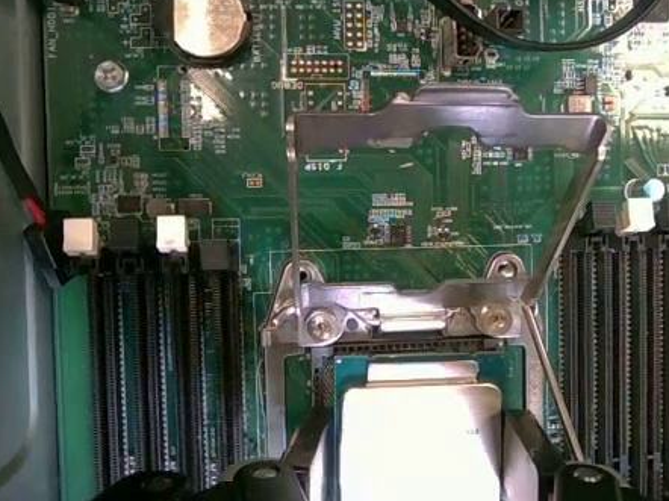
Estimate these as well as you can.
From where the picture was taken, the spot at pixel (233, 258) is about 6.2 in away.
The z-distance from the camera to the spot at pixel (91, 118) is 6.1 in.
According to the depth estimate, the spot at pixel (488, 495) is 5.5 in from the camera.
